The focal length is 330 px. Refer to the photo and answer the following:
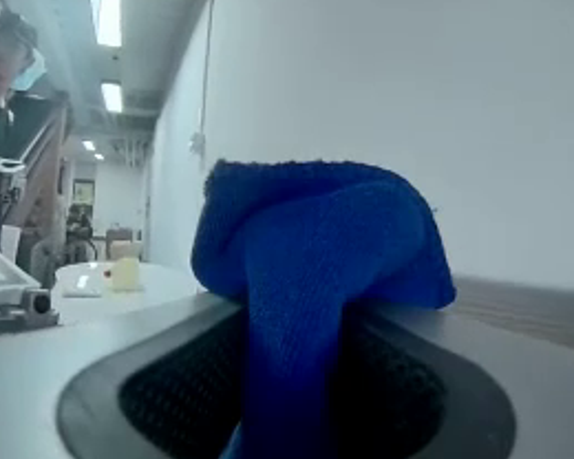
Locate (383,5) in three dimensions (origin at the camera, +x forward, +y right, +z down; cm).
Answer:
(34.3, 12.4, -27.7)

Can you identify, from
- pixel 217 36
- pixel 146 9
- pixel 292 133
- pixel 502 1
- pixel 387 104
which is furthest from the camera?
pixel 146 9

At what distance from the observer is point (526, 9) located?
19.4 centimetres

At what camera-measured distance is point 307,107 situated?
53.2cm

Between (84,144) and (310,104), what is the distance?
174.86 inches

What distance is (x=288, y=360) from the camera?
3.75 inches

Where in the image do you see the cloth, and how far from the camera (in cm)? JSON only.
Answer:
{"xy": [307, 305], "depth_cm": 9.7}

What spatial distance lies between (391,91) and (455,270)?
0.209 meters

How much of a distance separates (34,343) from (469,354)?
9.4 centimetres

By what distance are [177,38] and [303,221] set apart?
2883 mm

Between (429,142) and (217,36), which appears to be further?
(217,36)

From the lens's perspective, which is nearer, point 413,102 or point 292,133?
point 413,102

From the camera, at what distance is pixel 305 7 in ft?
1.706

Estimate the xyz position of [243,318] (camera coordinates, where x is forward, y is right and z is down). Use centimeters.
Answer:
(10.0, -1.2, 2.6)

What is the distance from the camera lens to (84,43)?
2.431 metres

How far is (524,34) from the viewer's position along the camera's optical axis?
0.662 feet

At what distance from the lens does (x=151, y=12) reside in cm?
204.0

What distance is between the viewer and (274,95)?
2.137ft
